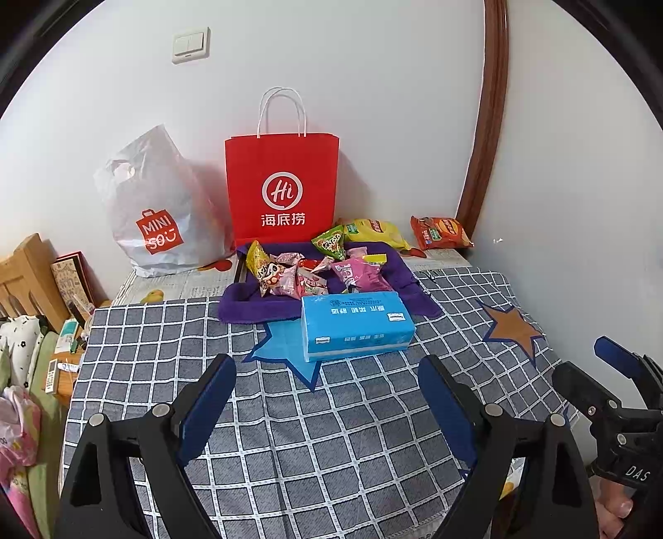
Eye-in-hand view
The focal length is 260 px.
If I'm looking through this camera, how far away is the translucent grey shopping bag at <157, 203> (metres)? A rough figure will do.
The translucent grey shopping bag at <157, 203> sits about 0.39 m away.
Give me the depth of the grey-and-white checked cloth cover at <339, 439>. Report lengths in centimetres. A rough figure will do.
I'd say 26 cm.
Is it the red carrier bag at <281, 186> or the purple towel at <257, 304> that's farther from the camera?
Probably the red carrier bag.
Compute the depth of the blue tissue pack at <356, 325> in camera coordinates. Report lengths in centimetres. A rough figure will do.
It's about 34 cm away.
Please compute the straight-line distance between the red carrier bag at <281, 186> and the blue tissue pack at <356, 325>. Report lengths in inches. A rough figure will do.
13 in
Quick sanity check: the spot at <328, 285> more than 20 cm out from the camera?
Yes
